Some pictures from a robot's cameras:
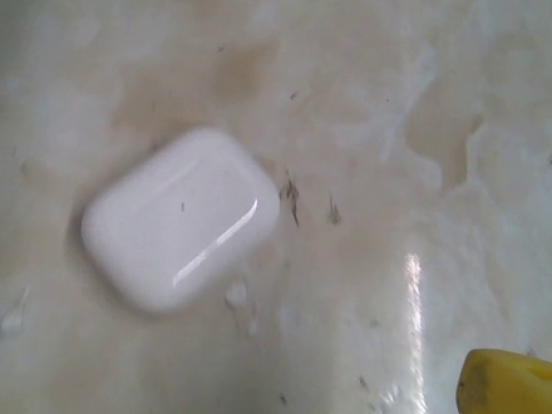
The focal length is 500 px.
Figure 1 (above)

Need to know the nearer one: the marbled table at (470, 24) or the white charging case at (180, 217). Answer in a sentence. Checking the marbled table at (470, 24) against the white charging case at (180, 217), the one with less depth is the white charging case.
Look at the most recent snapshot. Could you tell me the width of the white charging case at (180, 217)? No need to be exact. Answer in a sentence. The real-world width of the white charging case at (180, 217) is close to 57 millimetres.
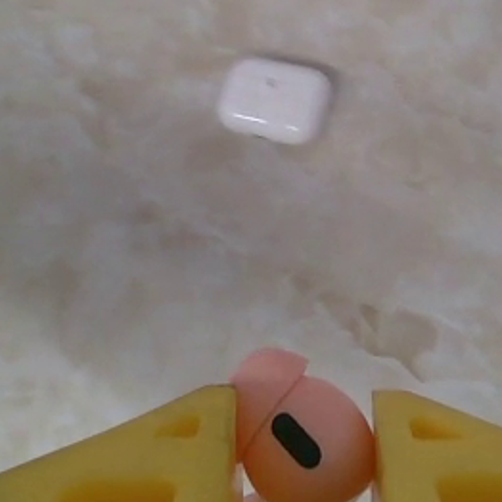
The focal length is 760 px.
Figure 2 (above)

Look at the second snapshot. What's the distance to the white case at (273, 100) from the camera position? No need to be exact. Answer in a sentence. The camera is separated from the white case at (273, 100) by 400 millimetres.
